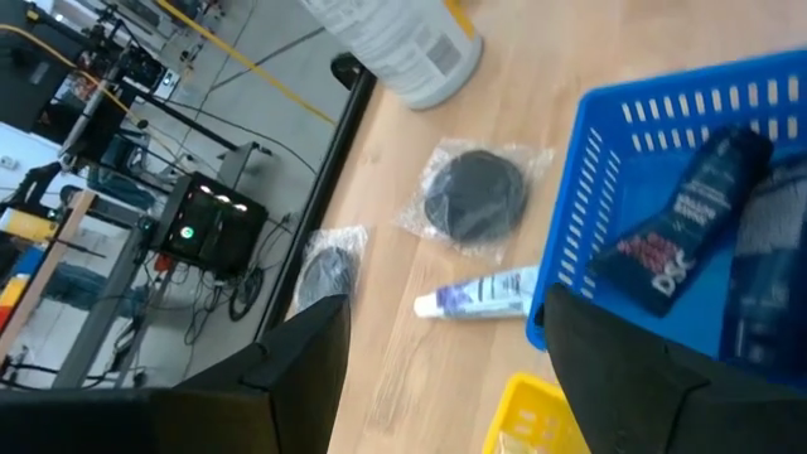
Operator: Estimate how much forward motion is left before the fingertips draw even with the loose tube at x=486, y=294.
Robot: approximately 0.146 metres
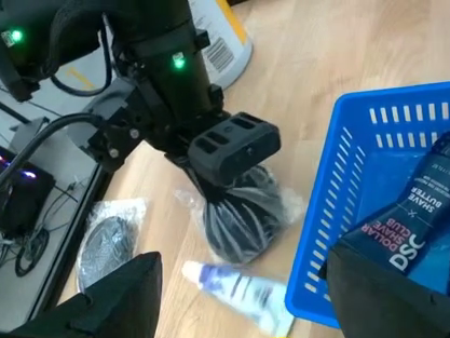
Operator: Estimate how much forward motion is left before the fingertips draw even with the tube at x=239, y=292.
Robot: approximately 0.129 metres
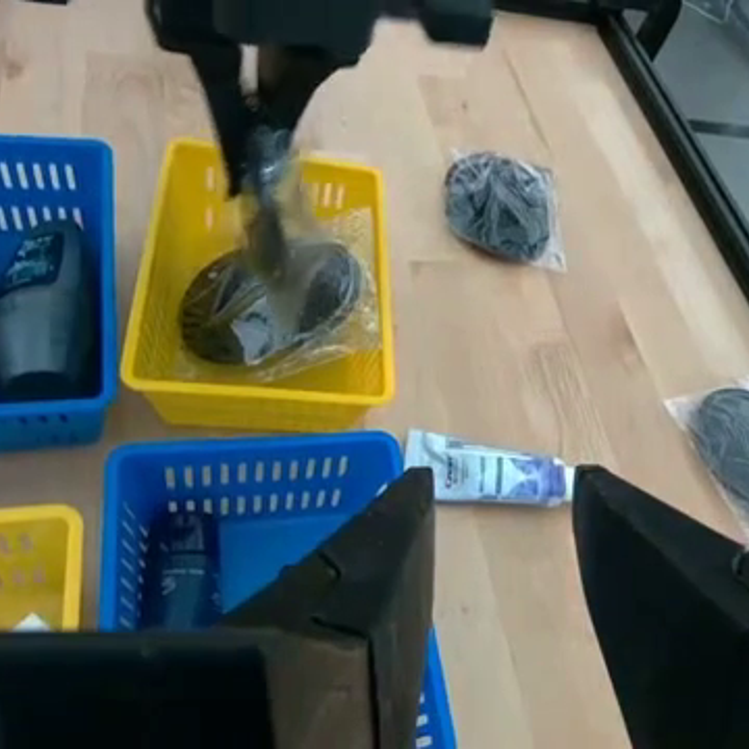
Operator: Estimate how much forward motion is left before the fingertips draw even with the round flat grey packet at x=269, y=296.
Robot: approximately 0.220 metres
